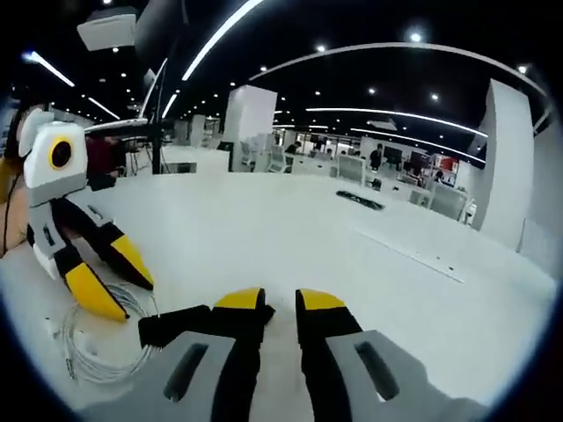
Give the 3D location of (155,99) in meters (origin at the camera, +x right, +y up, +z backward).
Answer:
(-0.484, 0.429, -0.506)

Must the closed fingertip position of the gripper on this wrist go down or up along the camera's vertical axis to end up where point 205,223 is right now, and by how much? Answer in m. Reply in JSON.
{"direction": "up", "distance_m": 0.036}

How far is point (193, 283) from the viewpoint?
0.138 m

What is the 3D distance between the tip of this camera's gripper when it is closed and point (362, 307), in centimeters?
7.0

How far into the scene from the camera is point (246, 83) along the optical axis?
3975 mm

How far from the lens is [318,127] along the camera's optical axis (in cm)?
479.9

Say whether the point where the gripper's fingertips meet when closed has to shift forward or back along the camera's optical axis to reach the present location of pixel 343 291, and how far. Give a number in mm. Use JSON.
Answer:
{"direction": "forward", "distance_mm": 30}

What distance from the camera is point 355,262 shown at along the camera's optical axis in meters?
0.208

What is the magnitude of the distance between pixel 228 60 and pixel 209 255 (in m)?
4.296

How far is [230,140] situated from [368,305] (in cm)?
482.7

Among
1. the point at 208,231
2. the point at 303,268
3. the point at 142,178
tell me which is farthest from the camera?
the point at 142,178

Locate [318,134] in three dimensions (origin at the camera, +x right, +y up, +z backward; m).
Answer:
(1.091, 2.127, -4.829)

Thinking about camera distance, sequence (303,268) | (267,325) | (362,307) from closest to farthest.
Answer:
(267,325) < (362,307) < (303,268)

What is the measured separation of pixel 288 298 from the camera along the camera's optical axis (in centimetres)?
14.3

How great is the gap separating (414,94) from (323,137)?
2.829 m

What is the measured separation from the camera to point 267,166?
3.594 meters

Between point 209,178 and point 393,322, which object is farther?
point 209,178

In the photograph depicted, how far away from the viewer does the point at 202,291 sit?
5.22 inches

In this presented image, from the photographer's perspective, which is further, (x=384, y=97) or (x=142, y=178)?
(x=384, y=97)

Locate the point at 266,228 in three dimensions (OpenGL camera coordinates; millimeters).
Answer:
(-20, -26, -268)

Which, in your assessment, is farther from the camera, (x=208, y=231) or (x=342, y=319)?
(x=208, y=231)

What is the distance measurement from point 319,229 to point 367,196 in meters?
0.414

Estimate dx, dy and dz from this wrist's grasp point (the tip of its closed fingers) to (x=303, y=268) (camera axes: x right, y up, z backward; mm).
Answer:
(13, -6, -58)

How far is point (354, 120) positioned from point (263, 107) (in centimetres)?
252.8

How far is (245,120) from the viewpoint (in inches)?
162.08

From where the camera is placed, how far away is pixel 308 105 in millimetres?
4695

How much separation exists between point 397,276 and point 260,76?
15.604 ft
